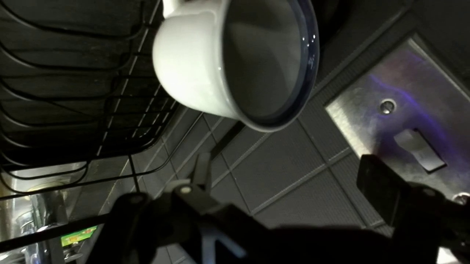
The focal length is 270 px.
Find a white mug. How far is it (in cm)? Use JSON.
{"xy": [194, 64], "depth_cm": 14.8}
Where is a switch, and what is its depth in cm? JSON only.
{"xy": [419, 150], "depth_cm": 14.6}
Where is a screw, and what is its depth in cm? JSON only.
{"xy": [387, 106], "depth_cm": 15.9}
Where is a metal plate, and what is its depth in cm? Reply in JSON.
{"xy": [415, 84], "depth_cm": 14.8}
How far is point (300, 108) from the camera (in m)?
0.180
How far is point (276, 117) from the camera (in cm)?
17.1
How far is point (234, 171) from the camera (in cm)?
27.3
